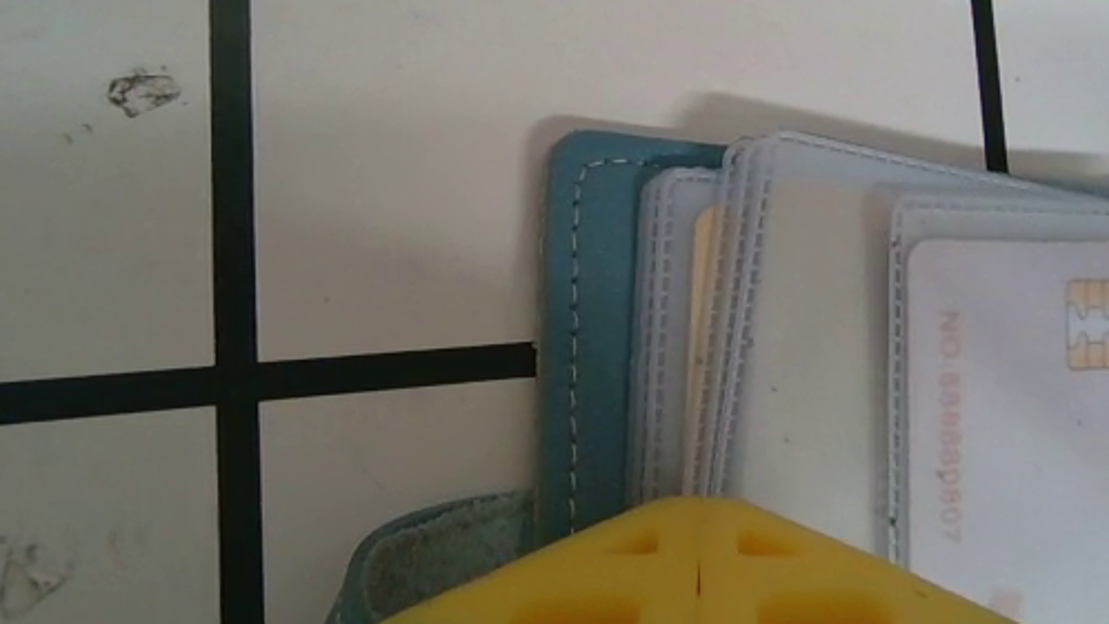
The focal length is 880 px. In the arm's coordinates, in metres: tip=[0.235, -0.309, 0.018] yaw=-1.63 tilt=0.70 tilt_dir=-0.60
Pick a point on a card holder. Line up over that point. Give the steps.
Card holder: pixel (563, 329)
Going straight down, the gripper lands at: (662, 521)
Offset right in the picture ≈ -0.013 m
Offset up in the picture ≈ 0.023 m
Picture right, in the arm's axes = (cos(yaw), sin(yaw)) = (cos(-1.63), sin(-1.63)) = (-0.059, -0.998)
Picture up, in the arm's axes = (-sin(yaw), cos(yaw)) = (0.998, -0.059)
Move = offset right × picture right + offset up × picture up = -0.013 × (-0.059, -0.998) + 0.023 × (0.998, -0.059) = (0.024, 0.012) m
New position = tip + move = (0.235, -0.309) + (0.024, 0.012) = (0.259, -0.297) m
Length of the move = √(0.024² + 0.012²) = 0.027 m
Already lined up (within 0.02 m)? 0.027 ≥ 0.02, so no
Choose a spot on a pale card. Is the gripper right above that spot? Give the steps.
Pale card: pixel (1081, 418)
Going straight down, the gripper lands at: (662, 521)
Offset right in the picture ≈ 0.049 m
Offset up in the picture ≈ 0.012 m
Picture right, in the arm's axes = (cos(yaw), sin(yaw)) = (cos(-1.63), sin(-1.63)) = (-0.059, -0.998)
Picture up, in the arm's axes = (-sin(yaw), cos(yaw)) = (0.998, -0.059)
Move = offset right × picture right + offset up × picture up = 0.049 × (-0.059, -0.998) + 0.012 × (0.998, -0.059) = (0.009, -0.050) m
New position = tip + move = (0.235, -0.309) + (0.009, -0.050) = (0.244, -0.359) m
Length of the move = √(0.009² + (-0.050)²) = 0.051 m
Lined up (within 0.02 m)? 0.051 ≥ 0.02, so no
